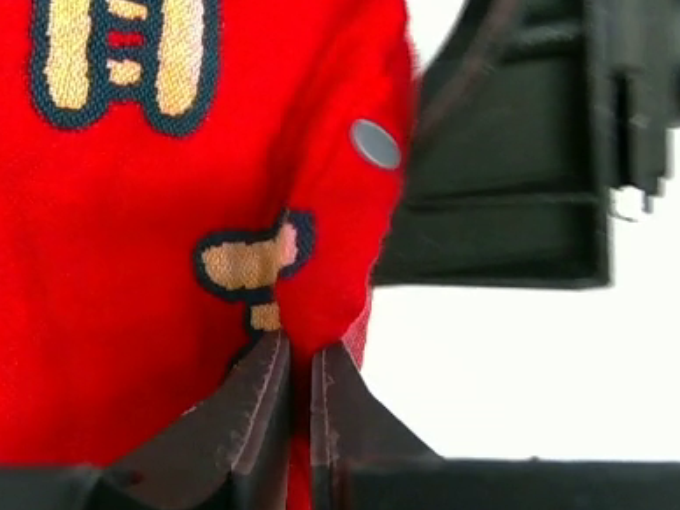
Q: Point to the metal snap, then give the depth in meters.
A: column 375, row 144, 0.159 meters
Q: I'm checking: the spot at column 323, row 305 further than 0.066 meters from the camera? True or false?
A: true
